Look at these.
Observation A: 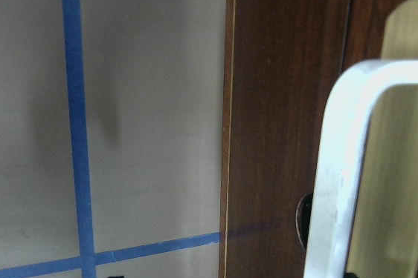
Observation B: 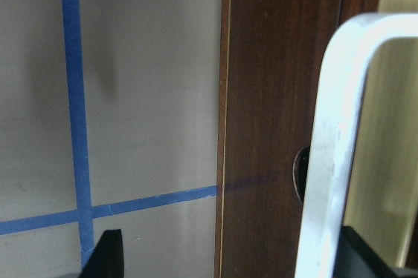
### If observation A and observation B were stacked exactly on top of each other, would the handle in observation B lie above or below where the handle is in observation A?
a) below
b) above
b

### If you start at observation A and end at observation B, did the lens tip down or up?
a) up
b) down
b

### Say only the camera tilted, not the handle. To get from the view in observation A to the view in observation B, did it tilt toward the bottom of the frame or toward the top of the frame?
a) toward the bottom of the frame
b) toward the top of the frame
a

